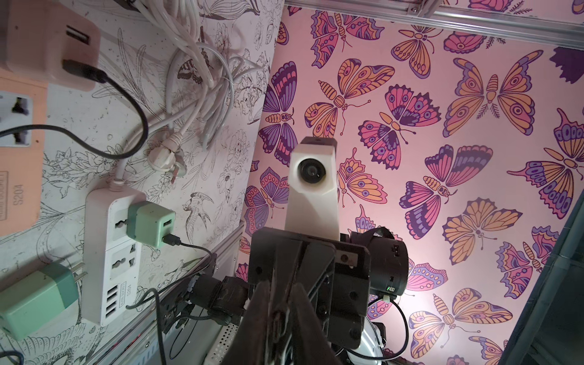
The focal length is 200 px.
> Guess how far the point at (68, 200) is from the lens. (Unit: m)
Approx. 0.207 meters
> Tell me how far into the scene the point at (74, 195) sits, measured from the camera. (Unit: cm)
Approx. 21.2 centimeters
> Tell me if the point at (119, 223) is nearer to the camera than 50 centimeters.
Yes
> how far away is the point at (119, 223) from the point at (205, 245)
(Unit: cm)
Approx. 31.1 centimeters
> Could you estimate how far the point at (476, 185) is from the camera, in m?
Approx. 0.610 meters
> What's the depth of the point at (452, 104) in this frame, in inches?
Approx. 23.3 inches
